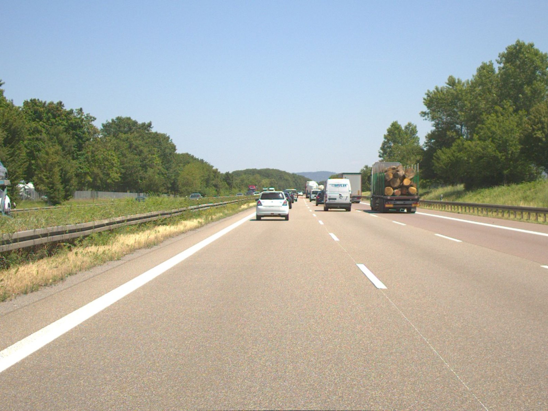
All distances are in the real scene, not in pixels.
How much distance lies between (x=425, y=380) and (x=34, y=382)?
3109 millimetres

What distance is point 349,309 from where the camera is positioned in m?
14.9

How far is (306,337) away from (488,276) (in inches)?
373

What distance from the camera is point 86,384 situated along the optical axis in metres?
9.20

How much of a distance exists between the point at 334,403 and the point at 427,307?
7151mm

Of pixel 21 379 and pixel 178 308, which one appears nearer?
pixel 21 379

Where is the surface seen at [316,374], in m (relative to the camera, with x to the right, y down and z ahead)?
(0.35, 1.38, 9.71)

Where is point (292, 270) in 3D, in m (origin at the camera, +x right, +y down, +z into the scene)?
(0.35, 1.21, 22.19)

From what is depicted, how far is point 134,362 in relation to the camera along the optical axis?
34.0ft

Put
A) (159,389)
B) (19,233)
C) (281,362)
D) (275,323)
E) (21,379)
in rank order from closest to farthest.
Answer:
(159,389) → (21,379) → (281,362) → (275,323) → (19,233)

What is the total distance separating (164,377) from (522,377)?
293 centimetres

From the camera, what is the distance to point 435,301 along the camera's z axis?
52.6 feet

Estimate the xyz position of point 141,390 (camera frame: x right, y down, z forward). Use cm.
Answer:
(-101, 139, 891)

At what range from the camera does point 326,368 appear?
1004 cm

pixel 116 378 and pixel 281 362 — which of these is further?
pixel 281 362

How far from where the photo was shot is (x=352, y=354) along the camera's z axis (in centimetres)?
1088

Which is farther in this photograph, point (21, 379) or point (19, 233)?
point (19, 233)

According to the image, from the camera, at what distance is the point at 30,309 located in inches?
595

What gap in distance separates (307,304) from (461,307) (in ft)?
6.69

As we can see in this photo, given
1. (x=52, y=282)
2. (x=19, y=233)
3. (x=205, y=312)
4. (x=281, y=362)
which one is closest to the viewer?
(x=281, y=362)

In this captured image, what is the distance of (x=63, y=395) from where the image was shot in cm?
875

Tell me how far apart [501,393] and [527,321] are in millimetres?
5018

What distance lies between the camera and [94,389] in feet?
29.7
